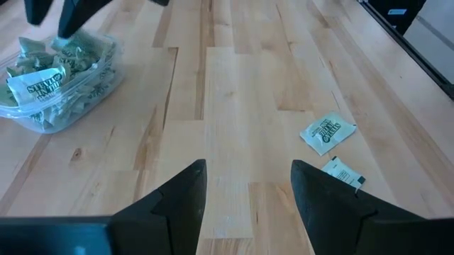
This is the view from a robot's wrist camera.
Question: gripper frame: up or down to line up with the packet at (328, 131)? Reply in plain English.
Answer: In the gripper's own frame, the vertical direction toward the packet at (328, 131) is down.

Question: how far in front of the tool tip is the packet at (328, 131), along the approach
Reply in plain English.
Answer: Ignoring sideways offset, the packet at (328, 131) is ahead of the fingertips along the tool axis by 5.6 in.

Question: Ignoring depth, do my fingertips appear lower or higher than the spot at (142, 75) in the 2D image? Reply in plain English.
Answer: In the 2D image, the fingertips appear lower than the spot at (142, 75).

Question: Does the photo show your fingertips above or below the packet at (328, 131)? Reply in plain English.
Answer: In the photo, the fingertips are below the packet at (328, 131).

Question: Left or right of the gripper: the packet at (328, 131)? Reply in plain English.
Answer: In this image, the packet at (328, 131) sits on the gripper's right.

